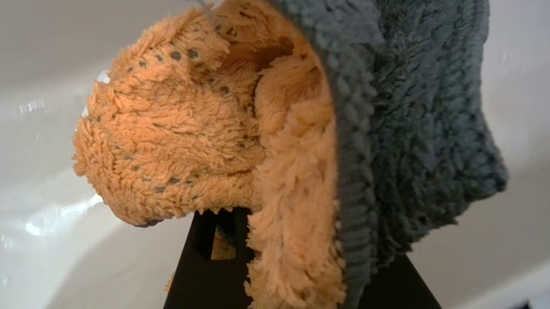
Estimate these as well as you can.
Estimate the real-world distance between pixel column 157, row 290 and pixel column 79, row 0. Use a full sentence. Between pixel column 157, row 290 and pixel column 79, row 0, the distance is 250 mm.
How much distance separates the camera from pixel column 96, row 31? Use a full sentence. The picture puts pixel column 96, row 31 at a depth of 312 mm.
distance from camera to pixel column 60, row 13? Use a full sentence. The range from the camera to pixel column 60, row 13 is 295 mm.
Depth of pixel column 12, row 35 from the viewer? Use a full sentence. The distance from the camera to pixel column 12, row 35 is 292 mm.
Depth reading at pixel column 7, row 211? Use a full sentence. Pixel column 7, row 211 appears at a camera distance of 304 mm.
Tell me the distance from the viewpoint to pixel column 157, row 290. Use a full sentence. Pixel column 157, row 290 appears at a camera distance of 311 mm.
